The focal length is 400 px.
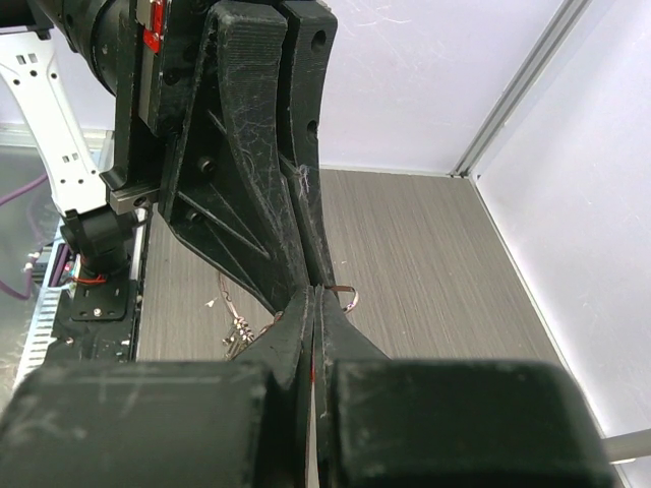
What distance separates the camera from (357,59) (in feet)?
2.424

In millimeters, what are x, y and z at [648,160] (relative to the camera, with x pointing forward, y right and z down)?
(595, 494, -133)

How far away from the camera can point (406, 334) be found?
667 millimetres

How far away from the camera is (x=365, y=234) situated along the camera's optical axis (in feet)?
2.561

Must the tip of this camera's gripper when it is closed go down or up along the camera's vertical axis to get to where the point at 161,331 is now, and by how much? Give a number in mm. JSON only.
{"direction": "down", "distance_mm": 103}

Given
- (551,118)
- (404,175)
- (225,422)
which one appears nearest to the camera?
(225,422)

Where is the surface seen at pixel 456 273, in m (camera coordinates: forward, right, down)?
(0.774, 0.264, 0.049)

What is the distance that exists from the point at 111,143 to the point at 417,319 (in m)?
0.666

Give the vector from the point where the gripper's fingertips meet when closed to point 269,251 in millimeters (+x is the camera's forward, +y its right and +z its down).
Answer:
(10, -18, -17)

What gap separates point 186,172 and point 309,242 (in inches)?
2.18

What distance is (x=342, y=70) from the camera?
0.753m

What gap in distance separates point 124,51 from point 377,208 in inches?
28.69

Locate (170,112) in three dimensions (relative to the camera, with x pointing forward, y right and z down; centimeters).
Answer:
(13.3, -5.0, -4.6)

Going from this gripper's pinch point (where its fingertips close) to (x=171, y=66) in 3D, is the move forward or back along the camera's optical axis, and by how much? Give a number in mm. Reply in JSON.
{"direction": "back", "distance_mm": 29}

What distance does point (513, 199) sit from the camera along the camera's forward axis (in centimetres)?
85.8

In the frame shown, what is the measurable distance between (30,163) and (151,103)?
73.6 centimetres

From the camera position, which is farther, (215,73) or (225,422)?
(215,73)

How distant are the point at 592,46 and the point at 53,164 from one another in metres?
0.847

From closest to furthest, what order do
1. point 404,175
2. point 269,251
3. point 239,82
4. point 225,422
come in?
1. point 225,422
2. point 239,82
3. point 269,251
4. point 404,175

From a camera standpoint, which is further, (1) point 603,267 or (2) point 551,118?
(2) point 551,118

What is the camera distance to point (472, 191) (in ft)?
3.087

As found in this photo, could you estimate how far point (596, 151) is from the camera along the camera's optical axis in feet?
2.209

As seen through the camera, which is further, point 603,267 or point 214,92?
point 603,267

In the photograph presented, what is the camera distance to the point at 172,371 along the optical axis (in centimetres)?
3.4

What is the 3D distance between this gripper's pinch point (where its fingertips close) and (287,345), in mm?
60

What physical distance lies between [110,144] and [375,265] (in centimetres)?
56.1

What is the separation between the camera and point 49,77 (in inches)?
16.25
